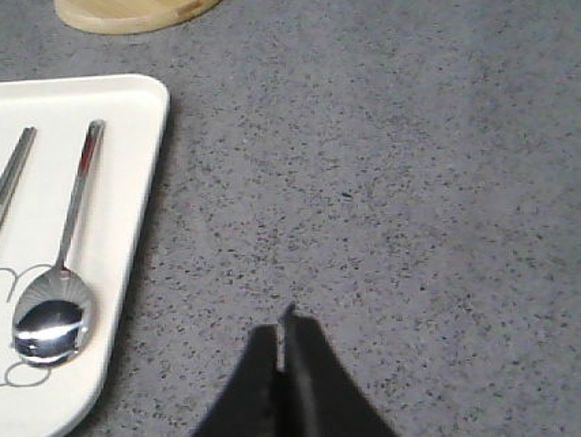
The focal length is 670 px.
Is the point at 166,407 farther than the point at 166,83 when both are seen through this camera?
No

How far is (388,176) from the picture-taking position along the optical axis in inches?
14.86

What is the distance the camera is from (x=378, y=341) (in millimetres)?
303

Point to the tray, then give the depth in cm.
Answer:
(135, 128), 42.5 cm

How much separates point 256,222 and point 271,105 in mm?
106

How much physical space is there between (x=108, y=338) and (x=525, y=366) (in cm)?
18.0

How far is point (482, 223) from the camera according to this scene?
0.347 m

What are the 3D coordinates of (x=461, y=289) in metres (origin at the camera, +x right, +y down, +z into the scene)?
(0.080, 0.033, 0.319)

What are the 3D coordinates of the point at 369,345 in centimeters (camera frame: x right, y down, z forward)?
(3.5, 5.6, 30.2)

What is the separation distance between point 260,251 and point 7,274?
0.133 meters

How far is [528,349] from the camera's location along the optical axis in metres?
0.295

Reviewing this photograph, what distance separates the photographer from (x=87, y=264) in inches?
13.74

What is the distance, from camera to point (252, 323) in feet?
1.035

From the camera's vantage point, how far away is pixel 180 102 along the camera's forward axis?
17.51 inches

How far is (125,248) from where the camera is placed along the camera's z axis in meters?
0.337

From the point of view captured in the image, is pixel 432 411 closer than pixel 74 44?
Yes

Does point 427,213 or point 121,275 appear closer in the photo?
point 121,275

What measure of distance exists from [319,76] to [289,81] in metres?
0.021
